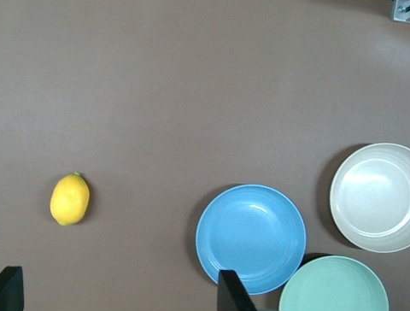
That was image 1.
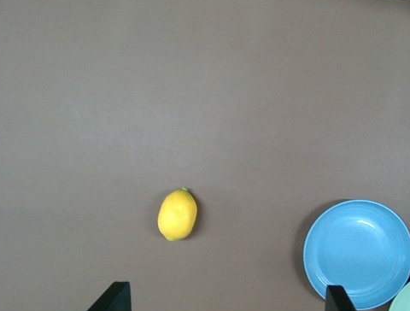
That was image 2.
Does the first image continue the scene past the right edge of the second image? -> Yes
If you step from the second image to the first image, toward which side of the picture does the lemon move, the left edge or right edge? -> Left edge
